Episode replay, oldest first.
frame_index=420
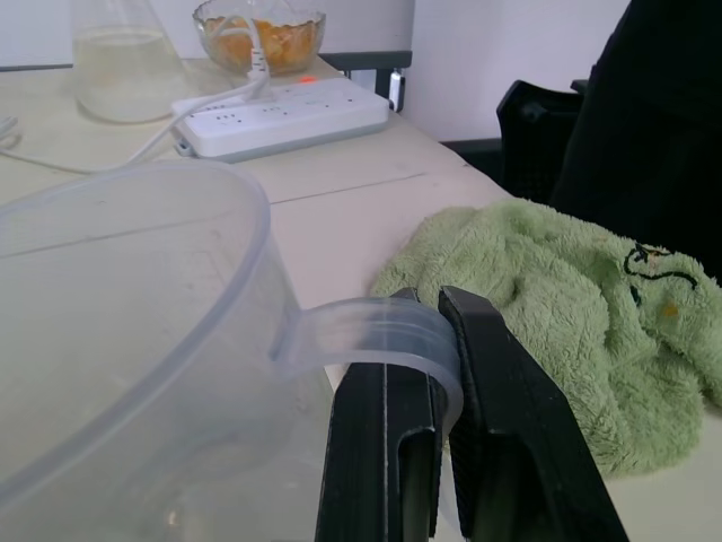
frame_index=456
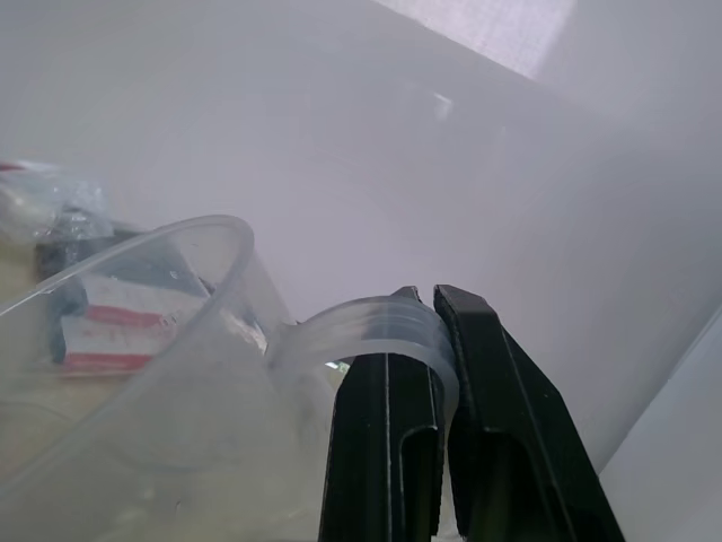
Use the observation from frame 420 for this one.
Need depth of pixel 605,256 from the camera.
around 20.3 cm

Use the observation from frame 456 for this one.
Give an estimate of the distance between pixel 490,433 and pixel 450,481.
around 1.9 cm

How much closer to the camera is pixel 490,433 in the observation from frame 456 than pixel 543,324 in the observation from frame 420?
11.5 cm

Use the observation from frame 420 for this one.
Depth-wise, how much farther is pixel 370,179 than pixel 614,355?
around 16.7 cm

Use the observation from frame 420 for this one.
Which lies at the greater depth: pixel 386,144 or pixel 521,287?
pixel 386,144

